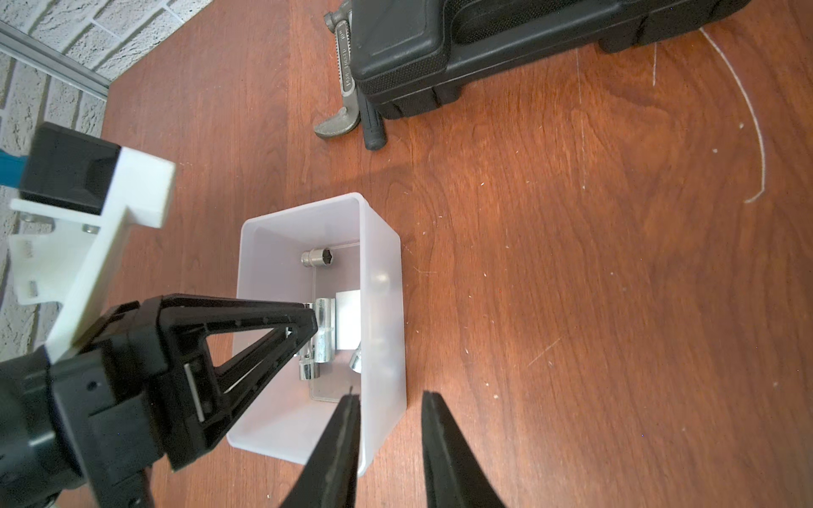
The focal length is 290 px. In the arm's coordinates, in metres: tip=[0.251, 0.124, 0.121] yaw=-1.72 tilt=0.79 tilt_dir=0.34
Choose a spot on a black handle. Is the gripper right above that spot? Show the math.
Black handle: pixel (374, 128)
Spot straight below the gripper: (466, 363)
Offset right in the picture ≈ -0.070 m
Offset up in the picture ≈ 0.182 m
Picture right, in the arm's axes = (cos(yaw), sin(yaw)) = (cos(-1.72), sin(-1.72)) = (-0.149, -0.989)
Picture up, in the arm's axes = (-sin(yaw), cos(yaw)) = (0.989, -0.149)
Move = offset right · picture right + offset up · picture up = -0.070 · (-0.149, -0.989) + 0.182 · (0.989, -0.149) = (0.190, 0.042) m
Target = tip + move = (0.251, 0.124) + (0.190, 0.042) = (0.441, 0.166) m
Length of the move = √(0.190² + 0.042²) = 0.195 m
Lined up (within 0.02 m)? 0.195 ≥ 0.02, so no
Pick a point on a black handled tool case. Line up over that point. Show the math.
Black handled tool case: pixel (440, 48)
Spot straight below the gripper: (466, 363)
Offset right in the picture ≈ 0.003 m
Offset up in the picture ≈ 0.187 m
Picture right, in the arm's axes = (cos(yaw), sin(yaw)) = (cos(-1.72), sin(-1.72)) = (-0.149, -0.989)
Picture up, in the arm's axes = (-sin(yaw), cos(yaw)) = (0.989, -0.149)
Move = offset right · picture right + offset up · picture up = 0.003 · (-0.149, -0.989) + 0.187 · (0.989, -0.149) = (0.184, -0.031) m
Target = tip + move = (0.251, 0.124) + (0.184, -0.031) = (0.435, 0.093) m
Length of the move = √(0.184² + (-0.031)²) = 0.187 m
Lined up to begin with (within 0.02 m)? 0.187 ≥ 0.02, so no
